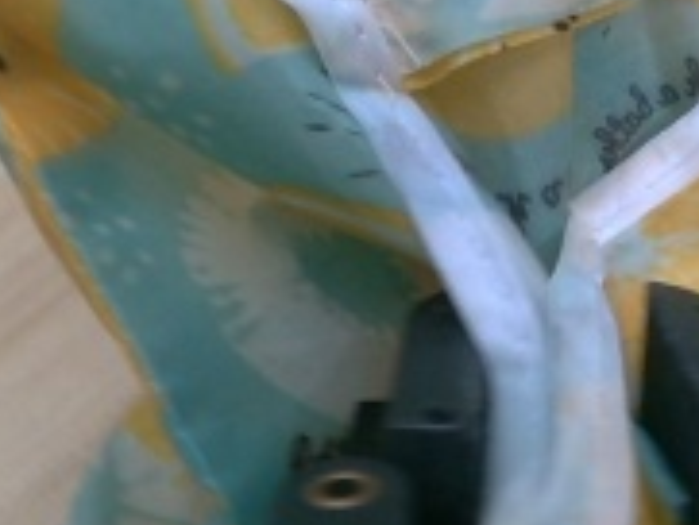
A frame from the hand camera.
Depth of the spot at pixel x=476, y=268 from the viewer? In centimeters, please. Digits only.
8.1
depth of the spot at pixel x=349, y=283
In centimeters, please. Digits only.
9.6
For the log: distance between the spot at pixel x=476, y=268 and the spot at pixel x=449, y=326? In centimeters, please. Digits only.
0.8
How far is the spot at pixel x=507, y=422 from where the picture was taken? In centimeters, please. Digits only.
7.7
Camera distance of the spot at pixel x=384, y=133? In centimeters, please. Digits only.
8.3
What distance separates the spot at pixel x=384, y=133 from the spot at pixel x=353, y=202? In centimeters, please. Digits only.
0.9
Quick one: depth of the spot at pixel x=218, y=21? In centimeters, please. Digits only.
8.8
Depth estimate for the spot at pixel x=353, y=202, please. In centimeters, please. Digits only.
8.8
